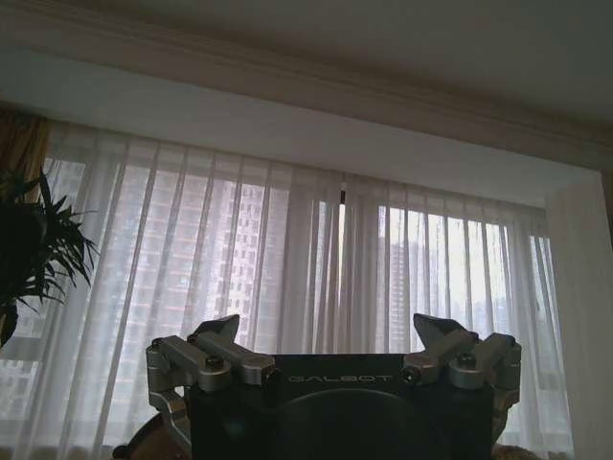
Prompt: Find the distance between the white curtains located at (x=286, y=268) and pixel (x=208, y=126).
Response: About 3 feet.

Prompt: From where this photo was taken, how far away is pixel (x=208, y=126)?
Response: Somewhere near 7 feet.

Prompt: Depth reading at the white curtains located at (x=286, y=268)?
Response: Approximately 8 feet.

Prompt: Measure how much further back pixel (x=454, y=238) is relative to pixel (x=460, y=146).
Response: My estimate is 3 feet.

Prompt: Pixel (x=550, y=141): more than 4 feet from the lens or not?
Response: Yep

